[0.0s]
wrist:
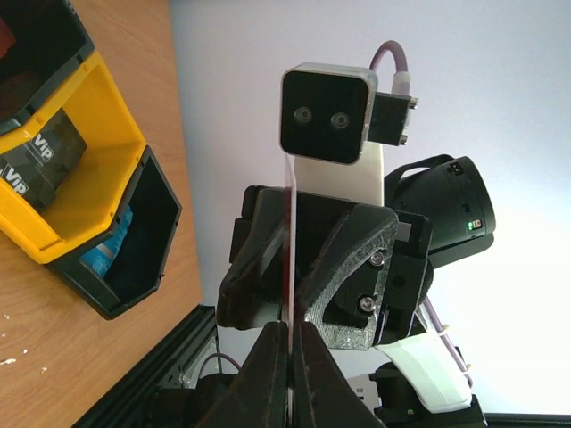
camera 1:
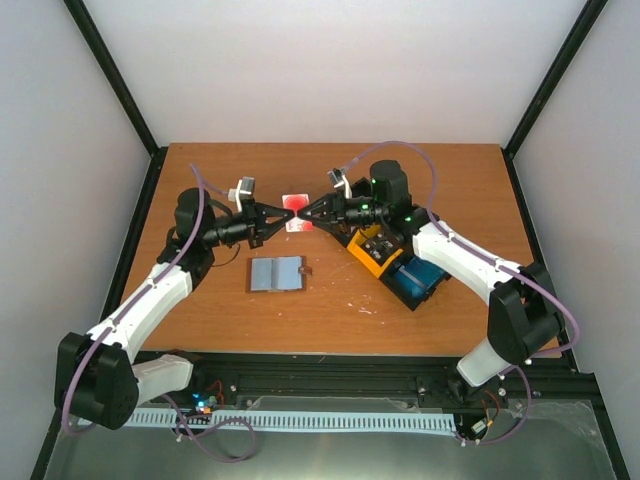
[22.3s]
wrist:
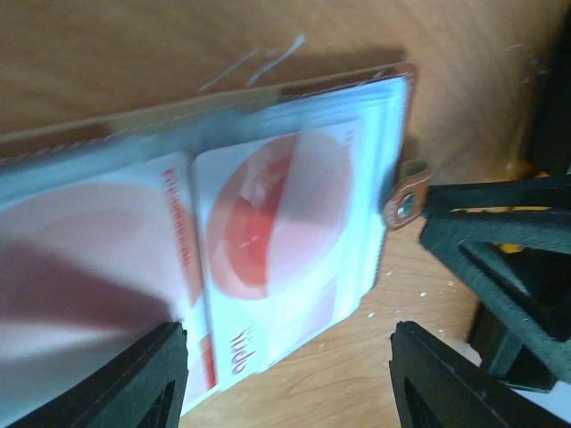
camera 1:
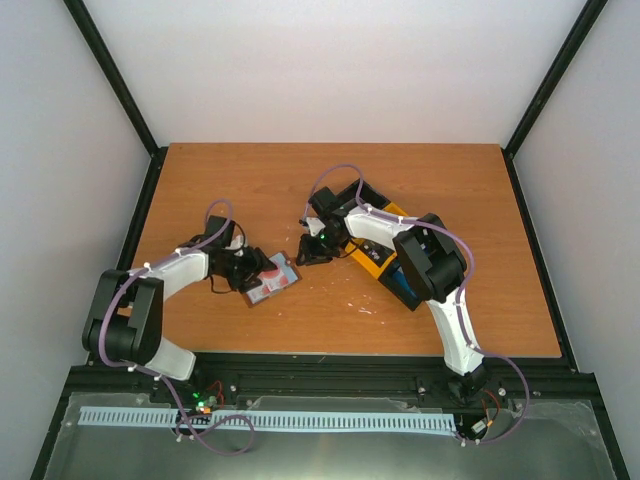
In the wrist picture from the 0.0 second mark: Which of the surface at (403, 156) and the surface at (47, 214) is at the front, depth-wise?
The surface at (47, 214) is the nearer one.
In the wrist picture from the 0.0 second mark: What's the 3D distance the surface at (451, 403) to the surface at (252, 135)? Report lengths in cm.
61.1 centimeters
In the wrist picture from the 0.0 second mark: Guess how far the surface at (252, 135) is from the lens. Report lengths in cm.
Its depth is about 78.1 centimeters.
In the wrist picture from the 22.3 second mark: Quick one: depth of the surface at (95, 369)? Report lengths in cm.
I'd estimate 8.9 centimeters.
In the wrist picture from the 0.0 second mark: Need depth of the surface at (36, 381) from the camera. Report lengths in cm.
About 34.2 centimeters.
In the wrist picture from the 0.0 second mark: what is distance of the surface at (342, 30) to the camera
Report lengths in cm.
74.0 centimeters.
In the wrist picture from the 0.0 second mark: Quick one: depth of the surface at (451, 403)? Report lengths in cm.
Somewhere near 38.7 centimeters.
